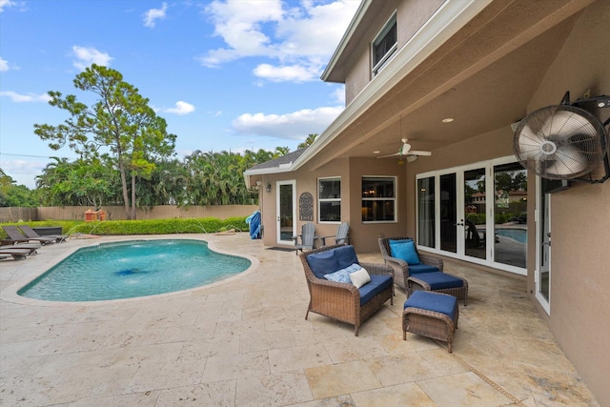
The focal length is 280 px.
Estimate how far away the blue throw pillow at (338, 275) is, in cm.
382.8
